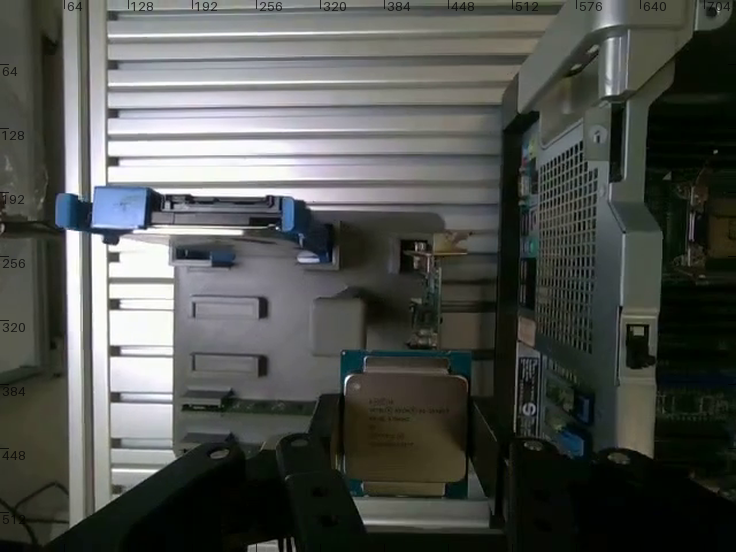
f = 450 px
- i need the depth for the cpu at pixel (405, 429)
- 0.143 meters.
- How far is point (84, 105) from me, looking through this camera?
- 0.380 meters.
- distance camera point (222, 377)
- 0.369 meters.
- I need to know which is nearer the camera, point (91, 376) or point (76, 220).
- Point (76, 220).
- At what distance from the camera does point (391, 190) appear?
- 0.368 meters.
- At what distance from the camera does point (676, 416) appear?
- 0.348 meters.
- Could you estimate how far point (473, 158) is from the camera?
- 0.364 meters.
